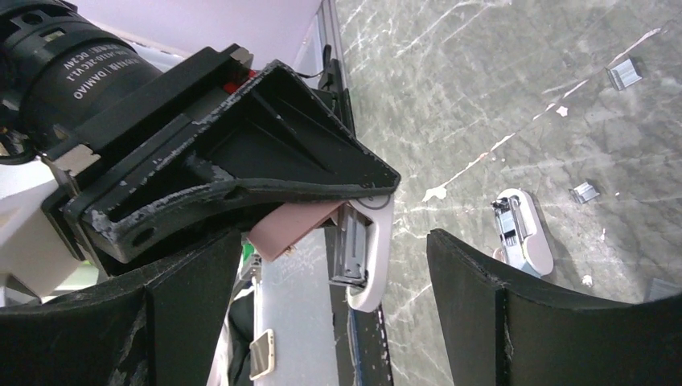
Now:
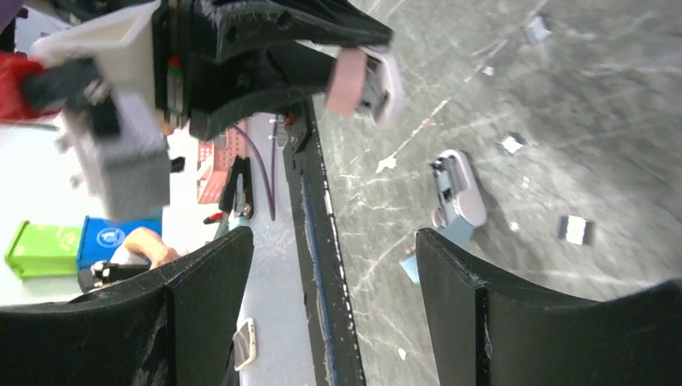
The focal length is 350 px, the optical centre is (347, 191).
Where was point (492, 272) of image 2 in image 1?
on the gripper
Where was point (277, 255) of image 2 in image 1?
[304, 269]
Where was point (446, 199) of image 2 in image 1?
[508, 241]
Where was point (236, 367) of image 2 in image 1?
[251, 377]
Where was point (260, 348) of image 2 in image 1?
[279, 361]
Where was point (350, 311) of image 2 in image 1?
[384, 340]
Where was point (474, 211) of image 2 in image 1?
[542, 259]
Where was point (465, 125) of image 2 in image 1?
[531, 165]
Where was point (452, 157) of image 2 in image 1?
[516, 197]
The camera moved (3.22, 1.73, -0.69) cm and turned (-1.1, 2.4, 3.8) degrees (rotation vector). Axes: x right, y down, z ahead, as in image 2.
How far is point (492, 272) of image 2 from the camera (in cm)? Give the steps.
Same point in image 1: it moves with the camera, so can't triangulate
Depth ≈ 9.2 cm
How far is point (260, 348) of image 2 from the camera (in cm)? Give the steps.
Same point in image 1: (279, 361)
Lens distortion: small
Without the rotation = (279, 361) rotated by (1.1, -2.4, -3.8) degrees = (276, 359)
Disparity in x = 276 - 260 = 16 px
Pixels from centre = 276 - 347 = -71 px
Depth = (focal length · move right - pixels from centre · move ahead) / disparity = (350 · 3.22 - (-71) · (-0.69)) / 16 = (1127 - 48.99) / 16 = 1078.01 / 16 = 67.4 cm
